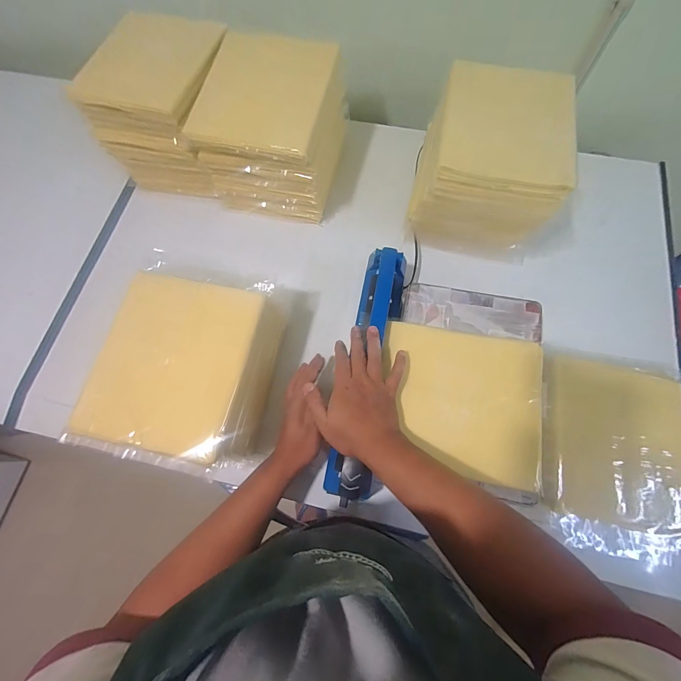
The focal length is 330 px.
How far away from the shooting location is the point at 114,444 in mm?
428

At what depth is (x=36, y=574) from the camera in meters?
1.379

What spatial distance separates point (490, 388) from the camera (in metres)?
0.472

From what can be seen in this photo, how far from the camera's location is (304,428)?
0.448m

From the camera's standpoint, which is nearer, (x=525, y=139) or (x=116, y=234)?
(x=525, y=139)

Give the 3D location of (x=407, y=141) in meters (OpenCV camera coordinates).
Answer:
(0.147, -0.436, 0.728)

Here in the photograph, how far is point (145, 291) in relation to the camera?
46.8 cm

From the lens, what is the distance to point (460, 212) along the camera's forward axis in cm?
54.4

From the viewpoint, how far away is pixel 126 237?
68.5 cm

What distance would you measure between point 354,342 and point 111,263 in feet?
1.814

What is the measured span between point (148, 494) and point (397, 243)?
178.5 centimetres

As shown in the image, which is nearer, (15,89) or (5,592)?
(15,89)

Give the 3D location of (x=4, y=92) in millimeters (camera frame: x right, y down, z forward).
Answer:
(-508, -375, 503)

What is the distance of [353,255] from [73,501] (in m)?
1.726

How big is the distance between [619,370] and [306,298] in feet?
1.795

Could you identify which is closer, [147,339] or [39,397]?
[147,339]

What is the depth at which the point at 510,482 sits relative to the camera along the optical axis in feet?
1.422

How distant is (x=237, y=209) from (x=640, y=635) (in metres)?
0.806

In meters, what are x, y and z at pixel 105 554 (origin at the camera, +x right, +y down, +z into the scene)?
(-1.094, 0.997, 1.550)

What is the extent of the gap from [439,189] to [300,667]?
56.5cm

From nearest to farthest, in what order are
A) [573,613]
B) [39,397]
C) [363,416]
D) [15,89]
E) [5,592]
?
[573,613], [363,416], [15,89], [39,397], [5,592]

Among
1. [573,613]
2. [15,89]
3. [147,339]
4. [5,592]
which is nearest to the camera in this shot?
[573,613]

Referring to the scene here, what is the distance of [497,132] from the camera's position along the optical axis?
49.9 centimetres
